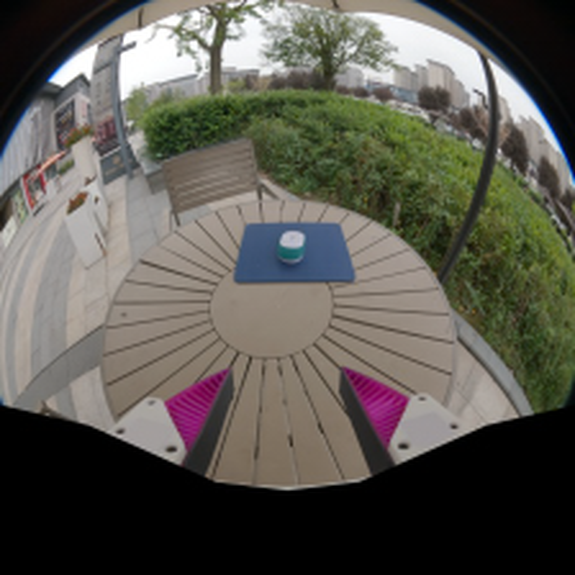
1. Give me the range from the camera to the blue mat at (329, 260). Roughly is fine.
About 0.50 meters
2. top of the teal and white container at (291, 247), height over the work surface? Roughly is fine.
About 0.04 meters
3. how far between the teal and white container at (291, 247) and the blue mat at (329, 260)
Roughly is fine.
About 0.09 meters
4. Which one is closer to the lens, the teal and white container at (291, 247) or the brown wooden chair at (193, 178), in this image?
The teal and white container
